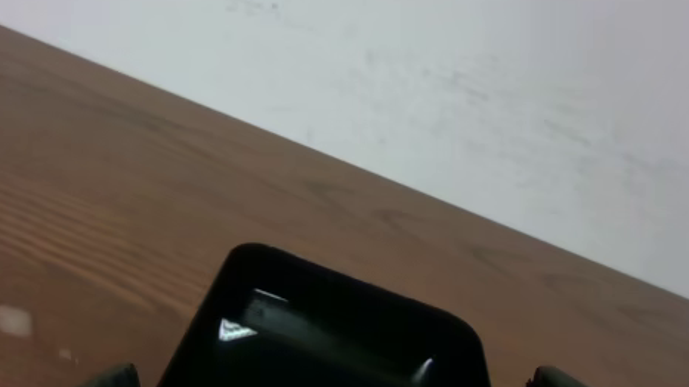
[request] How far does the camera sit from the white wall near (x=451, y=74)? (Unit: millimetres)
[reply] 550
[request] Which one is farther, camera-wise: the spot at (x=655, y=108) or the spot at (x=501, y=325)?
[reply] spot at (x=655, y=108)
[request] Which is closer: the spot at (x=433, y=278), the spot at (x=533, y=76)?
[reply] spot at (x=433, y=278)
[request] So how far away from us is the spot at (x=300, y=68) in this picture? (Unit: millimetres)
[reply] 564
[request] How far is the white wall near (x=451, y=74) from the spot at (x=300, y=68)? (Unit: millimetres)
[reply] 172
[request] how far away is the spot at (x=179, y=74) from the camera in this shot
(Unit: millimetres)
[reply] 582
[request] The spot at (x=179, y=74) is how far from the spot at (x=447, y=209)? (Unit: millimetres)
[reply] 365
